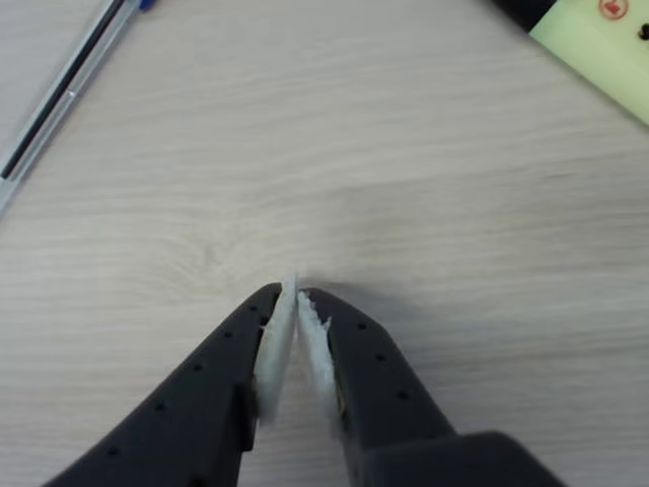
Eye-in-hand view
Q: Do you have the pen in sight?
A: Yep.
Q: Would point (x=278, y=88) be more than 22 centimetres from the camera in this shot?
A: Nope.
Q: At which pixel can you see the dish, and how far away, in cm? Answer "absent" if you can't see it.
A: absent
